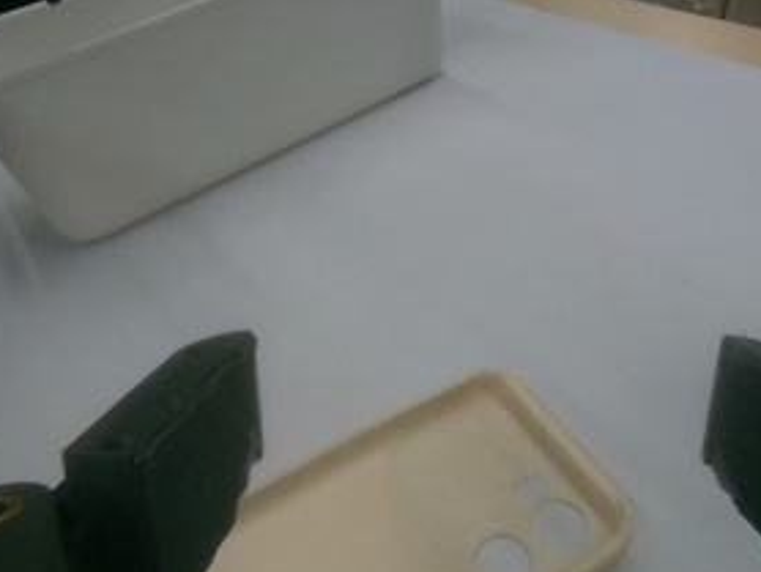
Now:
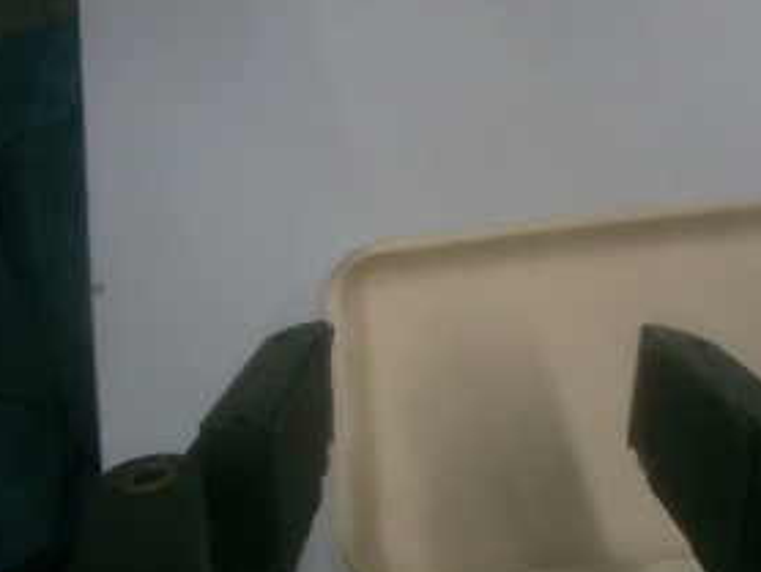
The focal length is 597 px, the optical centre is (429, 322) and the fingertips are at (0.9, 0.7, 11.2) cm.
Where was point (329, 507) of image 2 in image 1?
out of view
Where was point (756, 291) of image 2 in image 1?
[368, 497]
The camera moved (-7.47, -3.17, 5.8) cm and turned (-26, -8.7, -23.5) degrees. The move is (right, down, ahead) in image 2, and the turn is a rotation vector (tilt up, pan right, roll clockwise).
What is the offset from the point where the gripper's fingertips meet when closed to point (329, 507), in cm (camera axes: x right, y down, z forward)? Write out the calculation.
Match in image 1: out of view, so can't triangulate
Estimated depth ≈ 13.7 cm
Right of the camera = (x − centre x) × depth ÷ focal length = (329 − 429) × 13.7 ÷ 597 = -2.3 cm
Down from the camera = (y − centre y) × depth ÷ focal length = (507 − 322) × 13.7 ÷ 597 = 4.2 cm
From the fingertips = (right, down, depth) − fingertips = (-2.3, 4.2, 13.7) − (0.9, 0.7, 11.2) = (-3.2, 3.5, 2.5) cm
Would the fingertips close on that exact spot? no
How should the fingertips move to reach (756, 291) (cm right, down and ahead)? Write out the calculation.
Match in image 1: (368, 497)
Lens distortion: small
Without the rotation = (368, 497) rotated by (26, 8.7, 23.5) degrees = (450, 208)
Disparity in x = 450 − 756 = -306 px
Pixels from centre = 450 − 429 = 21 px
Depth = (focal length × move right − pixels from centre × move ahead) ÷ disparity = (597 × (-7.47) − 21 × 5.8) ÷ (-306) = (-4459.59 − 121.8) ÷ (-306) = -4581.39 ÷ (-306) = 15.0 cm
Right of the camera = (x − centre x) × depth ÷ focal length = (756 − 429) × 15.0 ÷ 597 = 8.2 cm
Down from the camera = (y − centre y) × depth ÷ focal length = (291 − 322) × 15.0 ÷ 597 = -0.8 cm
From the fingertips = (right, down, depth) − fingertips = (8.2, -0.8, 15.0) − (0.9, 0.7, 11.2) = (7.3, -1.5, 3.8) cm
Would the fingertips close on that exact spot? no
